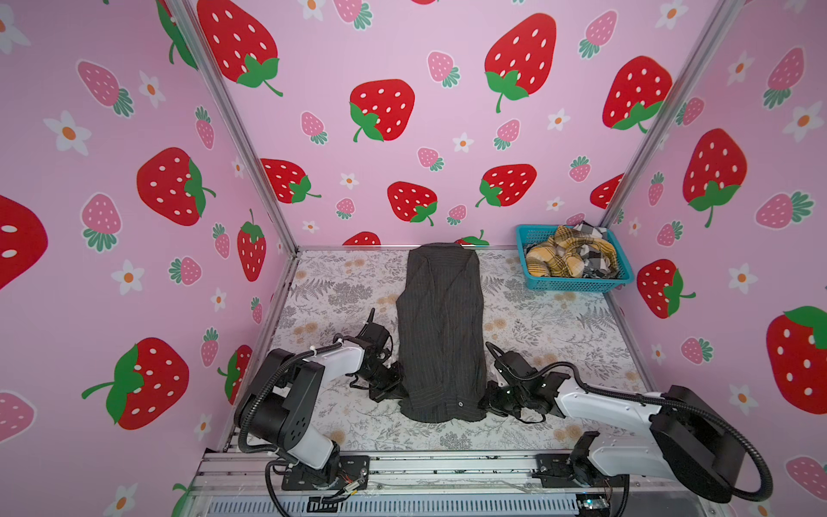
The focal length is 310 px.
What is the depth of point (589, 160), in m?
1.001
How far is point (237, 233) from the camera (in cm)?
92.9
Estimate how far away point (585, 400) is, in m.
0.563
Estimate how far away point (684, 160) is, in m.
0.812
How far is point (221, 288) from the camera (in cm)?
83.4
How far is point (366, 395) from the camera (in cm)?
87.3
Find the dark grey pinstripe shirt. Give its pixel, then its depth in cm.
(438, 304), 105.5 cm
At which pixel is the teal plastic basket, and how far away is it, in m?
(624, 276), 1.042 m
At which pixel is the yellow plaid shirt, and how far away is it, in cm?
(583, 249), 107.5 cm
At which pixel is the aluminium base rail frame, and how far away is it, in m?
(224, 483), 0.740 m
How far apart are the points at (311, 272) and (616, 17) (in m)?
1.124
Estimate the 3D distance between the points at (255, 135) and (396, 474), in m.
1.005
